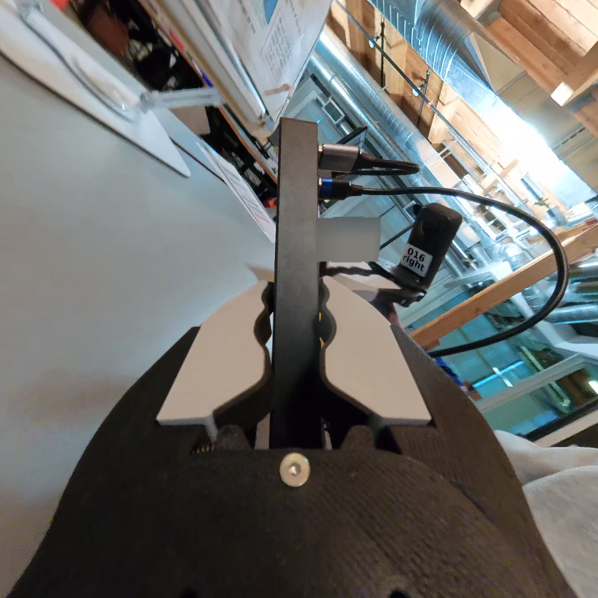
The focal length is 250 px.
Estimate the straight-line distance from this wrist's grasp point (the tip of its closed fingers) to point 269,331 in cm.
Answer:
4.5

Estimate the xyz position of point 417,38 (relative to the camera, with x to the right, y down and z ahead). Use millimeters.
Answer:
(1151, -2526, 2430)

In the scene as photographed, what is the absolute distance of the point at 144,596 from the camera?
36 mm

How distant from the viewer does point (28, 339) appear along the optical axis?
106 mm

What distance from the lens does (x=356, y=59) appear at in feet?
15.378

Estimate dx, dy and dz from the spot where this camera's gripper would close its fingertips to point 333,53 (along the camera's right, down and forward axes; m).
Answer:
(0.669, -4.714, 4.675)

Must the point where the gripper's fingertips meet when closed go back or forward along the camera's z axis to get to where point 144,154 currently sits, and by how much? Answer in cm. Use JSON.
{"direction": "forward", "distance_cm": 16.5}

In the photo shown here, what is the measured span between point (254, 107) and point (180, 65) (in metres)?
4.763

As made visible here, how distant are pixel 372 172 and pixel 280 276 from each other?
0.345 feet

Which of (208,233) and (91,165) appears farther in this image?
(208,233)

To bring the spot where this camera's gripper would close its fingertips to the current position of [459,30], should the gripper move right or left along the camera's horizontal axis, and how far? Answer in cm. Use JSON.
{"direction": "right", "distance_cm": 137.4}

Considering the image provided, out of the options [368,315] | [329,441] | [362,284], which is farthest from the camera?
[362,284]

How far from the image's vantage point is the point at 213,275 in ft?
0.892

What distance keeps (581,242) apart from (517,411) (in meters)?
2.635

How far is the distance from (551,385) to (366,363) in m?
5.402

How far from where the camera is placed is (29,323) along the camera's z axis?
11.0cm

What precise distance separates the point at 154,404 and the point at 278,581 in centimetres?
4.8

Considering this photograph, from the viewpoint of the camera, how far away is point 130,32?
3210 mm

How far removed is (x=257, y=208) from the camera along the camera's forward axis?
716mm

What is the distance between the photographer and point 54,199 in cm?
15.9

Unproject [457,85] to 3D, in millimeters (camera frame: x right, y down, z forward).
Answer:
(1509, -2033, 2386)

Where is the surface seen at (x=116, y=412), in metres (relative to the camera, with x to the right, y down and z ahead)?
(-0.047, 0.029, 0.065)

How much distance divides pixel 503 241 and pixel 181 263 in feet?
16.565

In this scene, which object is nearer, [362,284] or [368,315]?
[368,315]

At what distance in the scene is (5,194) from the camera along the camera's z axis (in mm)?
135

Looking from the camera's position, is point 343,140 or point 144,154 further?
point 343,140

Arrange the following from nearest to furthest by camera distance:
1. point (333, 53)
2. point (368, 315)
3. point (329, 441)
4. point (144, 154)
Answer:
point (368, 315) → point (329, 441) → point (144, 154) → point (333, 53)
